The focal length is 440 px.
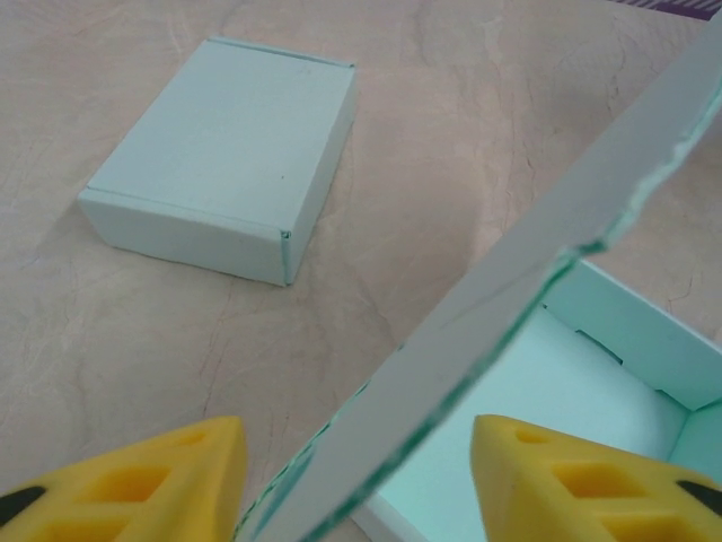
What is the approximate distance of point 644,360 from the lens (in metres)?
0.213

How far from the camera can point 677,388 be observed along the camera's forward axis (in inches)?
8.25

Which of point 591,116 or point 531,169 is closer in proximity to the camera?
point 531,169

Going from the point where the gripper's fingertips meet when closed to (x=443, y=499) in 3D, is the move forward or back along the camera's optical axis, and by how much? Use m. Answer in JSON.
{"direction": "forward", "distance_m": 0.089}

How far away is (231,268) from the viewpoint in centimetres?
22.8

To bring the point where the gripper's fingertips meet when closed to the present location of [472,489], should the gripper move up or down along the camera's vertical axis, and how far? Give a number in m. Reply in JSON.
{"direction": "down", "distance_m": 0.056}

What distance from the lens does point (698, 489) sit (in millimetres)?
62

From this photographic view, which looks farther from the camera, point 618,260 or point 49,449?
point 618,260

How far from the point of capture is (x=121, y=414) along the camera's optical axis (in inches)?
7.50

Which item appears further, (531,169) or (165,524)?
(531,169)

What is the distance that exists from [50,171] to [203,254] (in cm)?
12.8

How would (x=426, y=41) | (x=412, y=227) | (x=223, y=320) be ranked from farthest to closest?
(x=426, y=41)
(x=412, y=227)
(x=223, y=320)

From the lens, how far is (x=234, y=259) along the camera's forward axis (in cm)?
22.1

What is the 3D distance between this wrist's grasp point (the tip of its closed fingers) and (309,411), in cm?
11.2

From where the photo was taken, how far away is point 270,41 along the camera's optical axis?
0.371m

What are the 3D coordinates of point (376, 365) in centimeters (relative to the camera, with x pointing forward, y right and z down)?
(21.5, 1.0, 4.5)

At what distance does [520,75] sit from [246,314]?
1.025 ft

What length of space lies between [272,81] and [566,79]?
0.263m

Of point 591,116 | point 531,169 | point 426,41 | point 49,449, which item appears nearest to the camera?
point 49,449

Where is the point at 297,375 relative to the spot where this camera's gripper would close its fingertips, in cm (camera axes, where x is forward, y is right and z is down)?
(11.5, -2.8, 1.3)

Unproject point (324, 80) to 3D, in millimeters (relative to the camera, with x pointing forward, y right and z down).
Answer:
(272, -19, -118)

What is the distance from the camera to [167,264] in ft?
0.775

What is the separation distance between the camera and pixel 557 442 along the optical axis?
7.7 cm

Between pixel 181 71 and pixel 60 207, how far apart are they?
106 millimetres

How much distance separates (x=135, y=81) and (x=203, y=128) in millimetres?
132

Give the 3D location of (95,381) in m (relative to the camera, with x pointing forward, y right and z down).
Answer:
(0.198, -0.117, 0.049)

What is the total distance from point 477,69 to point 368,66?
0.309 ft
